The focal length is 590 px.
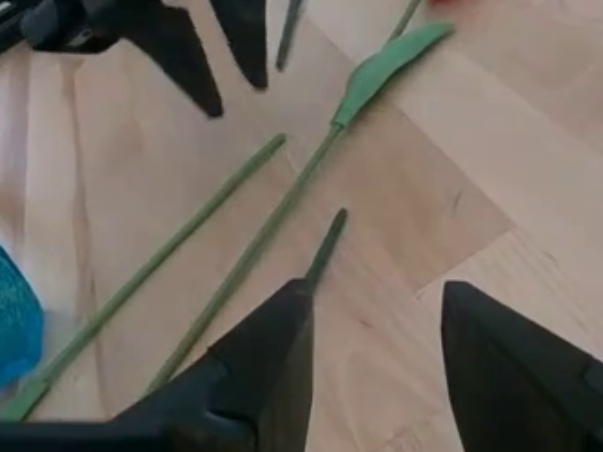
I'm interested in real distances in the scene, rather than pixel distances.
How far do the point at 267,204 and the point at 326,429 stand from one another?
0.12 metres

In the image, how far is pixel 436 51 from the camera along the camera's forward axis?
31.9 centimetres

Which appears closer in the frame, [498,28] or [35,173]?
[498,28]

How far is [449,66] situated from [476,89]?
0.093ft

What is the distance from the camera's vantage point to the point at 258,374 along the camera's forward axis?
0.07 meters

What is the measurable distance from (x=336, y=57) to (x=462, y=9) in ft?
0.26

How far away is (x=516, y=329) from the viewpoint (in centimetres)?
8.3

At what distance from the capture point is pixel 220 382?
6.7 cm

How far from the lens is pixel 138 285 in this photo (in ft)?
0.99

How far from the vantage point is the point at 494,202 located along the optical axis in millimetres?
239

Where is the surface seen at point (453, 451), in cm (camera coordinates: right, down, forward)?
(4.8, 7.1, 18.7)

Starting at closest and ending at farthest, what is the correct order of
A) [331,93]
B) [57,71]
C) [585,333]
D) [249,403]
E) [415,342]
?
[249,403] < [585,333] < [415,342] < [331,93] < [57,71]

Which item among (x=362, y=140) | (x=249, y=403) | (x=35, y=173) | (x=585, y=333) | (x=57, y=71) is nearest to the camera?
(x=249, y=403)

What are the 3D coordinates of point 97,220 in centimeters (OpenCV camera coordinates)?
(-12.2, -0.4, 35.6)

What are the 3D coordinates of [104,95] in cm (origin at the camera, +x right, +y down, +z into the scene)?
(-15.4, -10.3, 46.3)

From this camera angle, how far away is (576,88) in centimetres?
25.8

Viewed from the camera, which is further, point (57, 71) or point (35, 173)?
point (57, 71)

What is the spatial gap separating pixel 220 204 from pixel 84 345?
0.10m

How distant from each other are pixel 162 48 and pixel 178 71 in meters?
0.01

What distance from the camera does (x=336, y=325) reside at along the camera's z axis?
0.772 feet

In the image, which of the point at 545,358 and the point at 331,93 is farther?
the point at 331,93

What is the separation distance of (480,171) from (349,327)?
0.292 feet

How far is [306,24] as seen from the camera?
0.40 m
